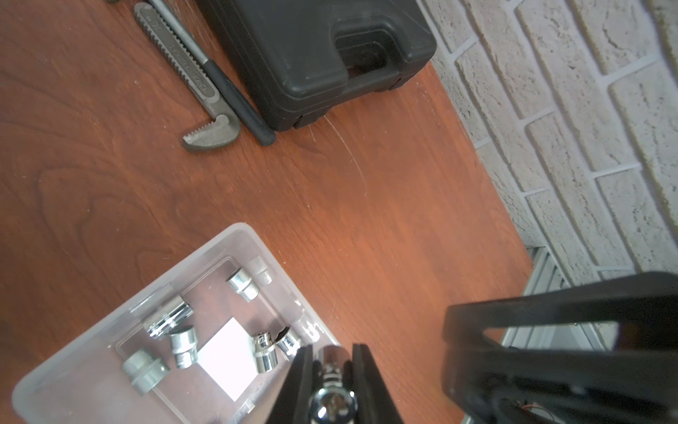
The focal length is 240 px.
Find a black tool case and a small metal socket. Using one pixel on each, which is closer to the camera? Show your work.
Black tool case: pixel (314, 53), depth ≈ 19.8 cm
Small metal socket: pixel (182, 336), depth ≈ 16.3 cm
Compare the depths: 16.3 < 19.8
Closer: small metal socket
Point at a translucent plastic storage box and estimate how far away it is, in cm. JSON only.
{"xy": [78, 389], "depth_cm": 14.7}
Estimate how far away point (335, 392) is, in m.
0.066
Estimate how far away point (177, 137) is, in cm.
19.9
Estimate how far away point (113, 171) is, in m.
0.176
